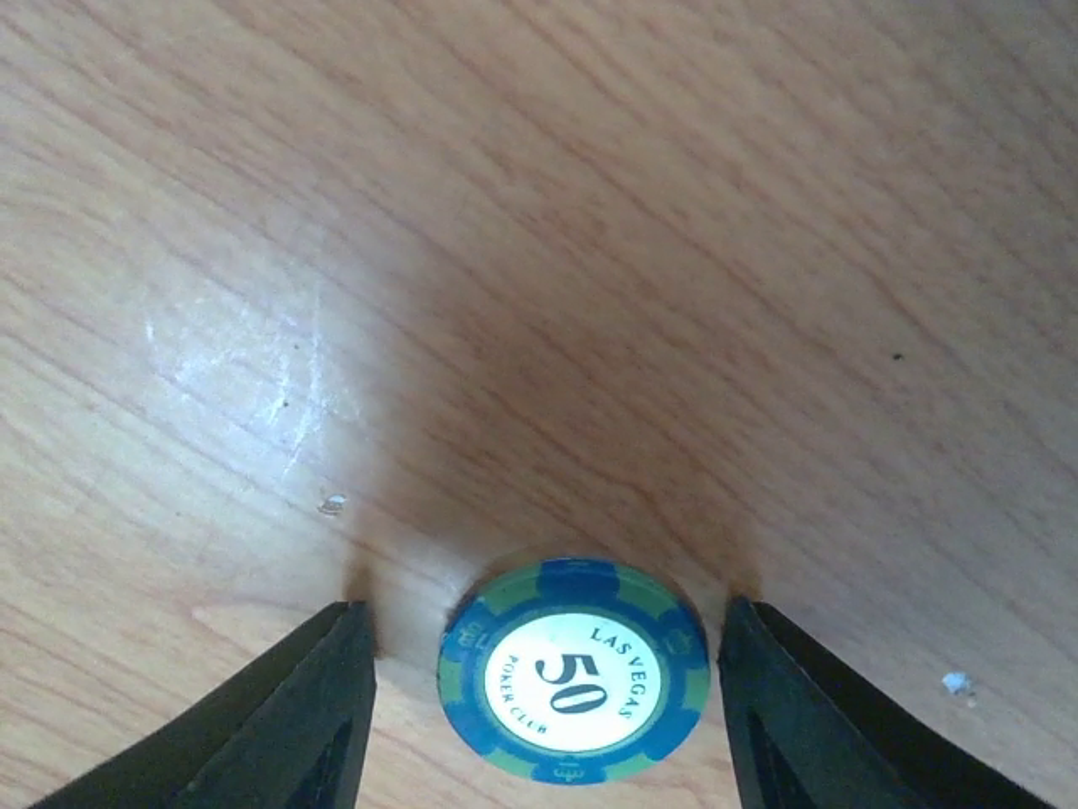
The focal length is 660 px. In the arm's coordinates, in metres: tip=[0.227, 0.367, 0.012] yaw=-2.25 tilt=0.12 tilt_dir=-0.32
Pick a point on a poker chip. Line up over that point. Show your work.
Poker chip: pixel (573, 675)
Where the gripper would land: (547, 637)
Offset right in the picture ≈ 0.003 m
Offset up in the picture ≈ -0.001 m
Picture right, in the arm's axes = (cos(yaw), sin(yaw)) = (cos(-2.25), sin(-2.25)) = (-0.628, -0.778)
Picture up, in the arm's axes = (-sin(yaw), cos(yaw)) = (0.778, -0.628)
Move = offset right · picture right + offset up · picture up = 0.003 · (-0.628, -0.778) + (-0.001) · (0.778, -0.628) = (-0.003, -0.002) m
Target = tip + move = (0.227, 0.367) + (-0.003, -0.002) = (0.224, 0.365) m
Distance to move = √((-0.003)² + (-0.002)²) = 0.004 m
Already lined up (within 0.02 m)? 0.004 < 0.02, so yes
